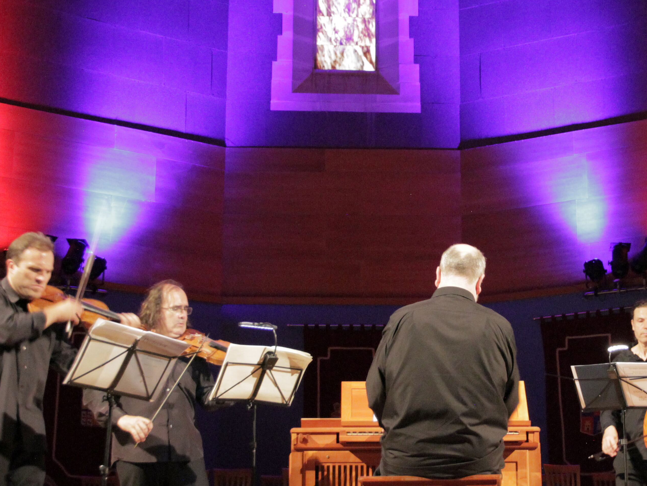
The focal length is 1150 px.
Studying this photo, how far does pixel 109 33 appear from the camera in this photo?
34.7 ft

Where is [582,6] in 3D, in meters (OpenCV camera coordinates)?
(2.41, -2.20, 10.52)

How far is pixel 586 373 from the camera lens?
481 centimetres

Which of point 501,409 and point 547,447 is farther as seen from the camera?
point 547,447

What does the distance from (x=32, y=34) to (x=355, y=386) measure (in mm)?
6012

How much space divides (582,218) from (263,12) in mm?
3648

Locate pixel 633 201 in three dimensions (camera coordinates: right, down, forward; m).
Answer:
(2.74, -0.36, 9.97)

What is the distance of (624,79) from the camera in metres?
10.2

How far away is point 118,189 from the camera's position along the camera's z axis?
10301 millimetres

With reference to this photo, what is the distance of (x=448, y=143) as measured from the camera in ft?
35.4

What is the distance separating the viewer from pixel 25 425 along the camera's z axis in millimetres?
4127

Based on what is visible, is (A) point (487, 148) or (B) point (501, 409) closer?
(B) point (501, 409)

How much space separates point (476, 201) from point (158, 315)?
19.7 ft

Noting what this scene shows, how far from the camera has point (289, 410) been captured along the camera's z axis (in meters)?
10.3

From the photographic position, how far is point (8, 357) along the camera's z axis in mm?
4148

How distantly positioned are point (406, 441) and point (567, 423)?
575 cm

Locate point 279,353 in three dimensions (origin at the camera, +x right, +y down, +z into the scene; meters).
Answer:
(-0.18, 0.47, 4.91)

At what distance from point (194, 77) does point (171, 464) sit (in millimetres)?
6615

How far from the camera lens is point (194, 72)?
35.7ft

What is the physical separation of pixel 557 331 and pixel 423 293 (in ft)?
4.26

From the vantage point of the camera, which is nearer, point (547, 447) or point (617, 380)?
point (617, 380)
